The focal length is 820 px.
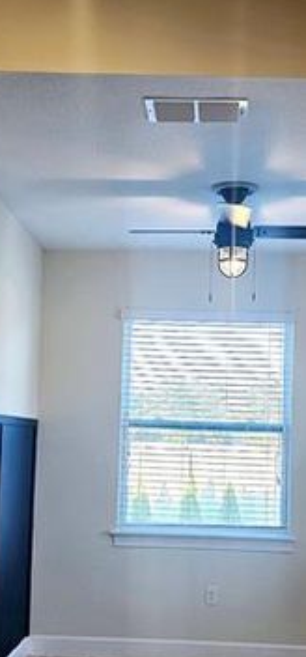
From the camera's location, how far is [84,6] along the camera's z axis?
108 inches

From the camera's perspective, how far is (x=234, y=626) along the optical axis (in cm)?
525

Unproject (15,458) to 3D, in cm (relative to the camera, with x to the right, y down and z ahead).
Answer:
(-81, 77, 482)

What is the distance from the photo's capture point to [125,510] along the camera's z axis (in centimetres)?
540

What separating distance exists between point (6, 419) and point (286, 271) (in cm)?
213

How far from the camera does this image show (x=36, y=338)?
5.39 metres

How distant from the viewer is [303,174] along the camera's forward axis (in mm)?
3735

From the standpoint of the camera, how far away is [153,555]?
209 inches

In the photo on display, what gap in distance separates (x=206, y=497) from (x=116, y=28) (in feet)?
11.2

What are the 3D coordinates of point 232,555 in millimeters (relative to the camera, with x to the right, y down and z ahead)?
(517, 1479, 5280)

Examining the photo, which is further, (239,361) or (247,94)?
(239,361)

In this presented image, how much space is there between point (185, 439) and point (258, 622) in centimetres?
128

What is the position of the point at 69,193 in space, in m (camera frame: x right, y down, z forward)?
(-0.42, -0.67, 4.19)

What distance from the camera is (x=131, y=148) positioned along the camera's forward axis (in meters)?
3.44

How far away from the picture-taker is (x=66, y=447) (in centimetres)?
546

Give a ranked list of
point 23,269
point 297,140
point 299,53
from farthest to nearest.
1. point 23,269
2. point 297,140
3. point 299,53

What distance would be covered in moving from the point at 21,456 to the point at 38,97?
262 centimetres

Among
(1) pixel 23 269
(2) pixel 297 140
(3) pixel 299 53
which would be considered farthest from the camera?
(1) pixel 23 269

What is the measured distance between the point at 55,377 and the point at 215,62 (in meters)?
3.16

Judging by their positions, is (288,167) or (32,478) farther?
(32,478)

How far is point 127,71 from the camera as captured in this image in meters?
2.72

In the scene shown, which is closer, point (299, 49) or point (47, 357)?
point (299, 49)

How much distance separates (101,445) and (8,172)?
7.18 feet
